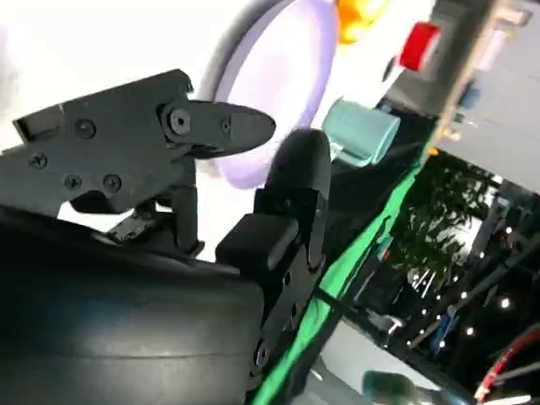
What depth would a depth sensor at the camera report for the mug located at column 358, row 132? About 0.54 m
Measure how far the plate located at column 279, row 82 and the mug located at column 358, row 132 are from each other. About 0.20 m
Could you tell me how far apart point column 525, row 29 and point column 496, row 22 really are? About 0.20 m
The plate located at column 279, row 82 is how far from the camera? About 0.37 m
